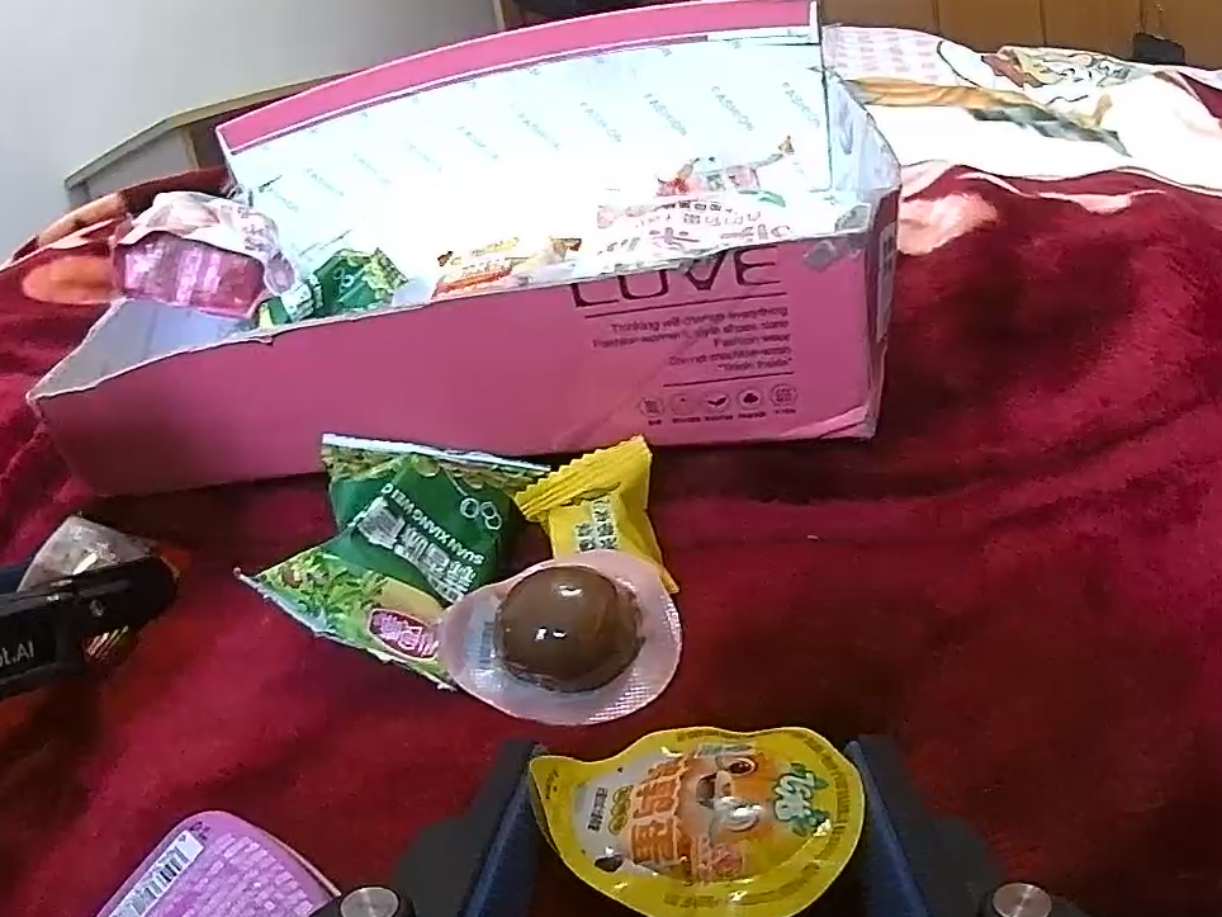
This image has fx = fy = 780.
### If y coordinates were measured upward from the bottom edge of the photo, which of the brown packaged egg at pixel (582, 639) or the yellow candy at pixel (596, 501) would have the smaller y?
the brown packaged egg

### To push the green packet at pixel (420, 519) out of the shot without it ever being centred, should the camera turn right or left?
right

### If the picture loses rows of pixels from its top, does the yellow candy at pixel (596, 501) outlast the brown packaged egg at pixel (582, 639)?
no

